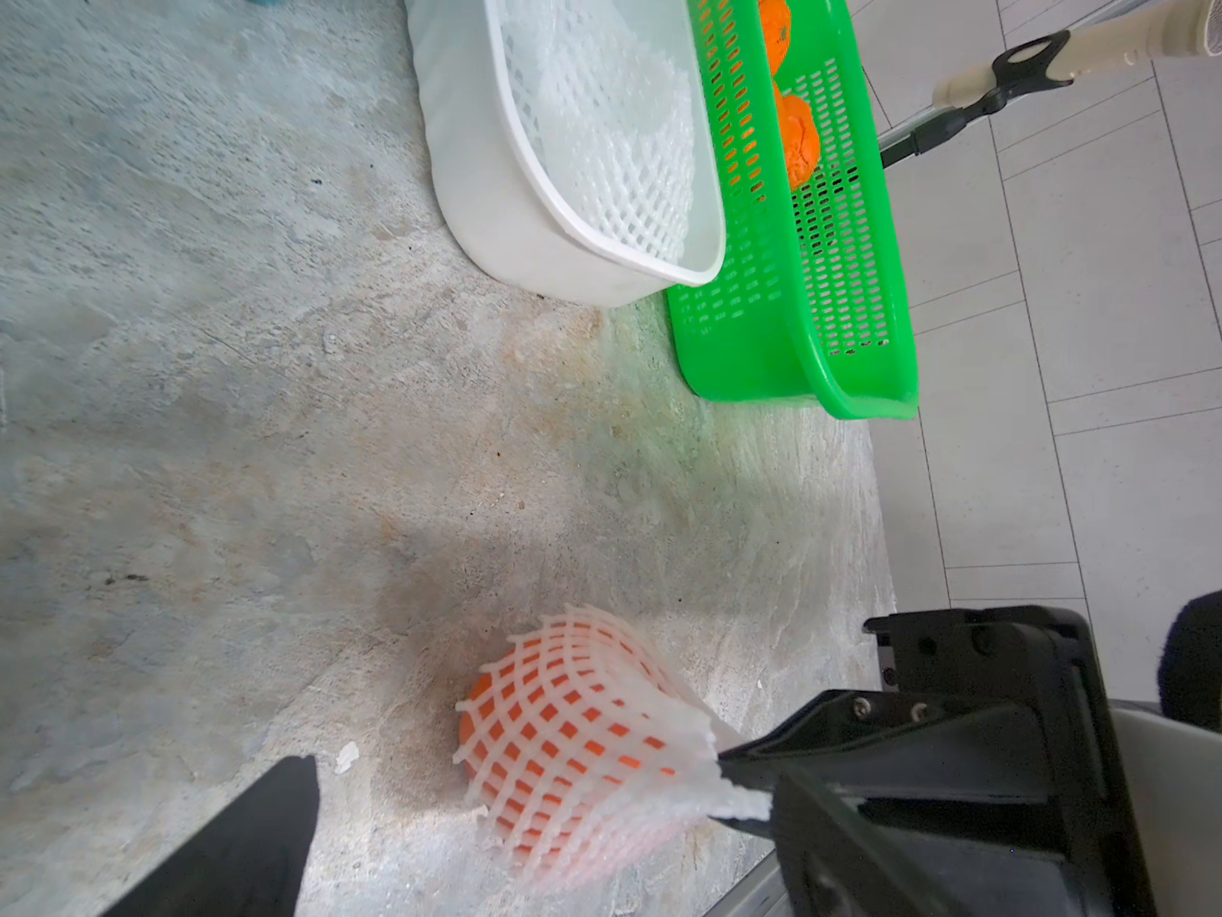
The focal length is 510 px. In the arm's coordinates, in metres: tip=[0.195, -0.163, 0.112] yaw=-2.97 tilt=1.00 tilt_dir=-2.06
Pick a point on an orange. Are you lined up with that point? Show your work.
Orange: at (474, 720)
Going straight down, the gripper lands at: (335, 711)
Offset right in the image ≈ 0.039 m
Offset up in the image ≈ -0.005 m
Image right, in the arm's axes = (cos(yaw), sin(yaw)) = (cos(-2.97), sin(-2.97)) = (-0.985, -0.171)
Image up, in the arm's axes = (-sin(yaw), cos(yaw)) = (0.171, -0.985)
Move = offset right × image right + offset up × image up = 0.039 × (-0.985, -0.171) + (-0.005) × (0.171, -0.985) = (-0.039, -0.002) m
New position = tip + move = (0.195, -0.163) + (-0.039, -0.002) = (0.156, -0.165) m
Distance to move = √((-0.039)² + (-0.002)²) = 0.039 m
Lined up (within 0.02 m)? 0.039 ≥ 0.02, so no
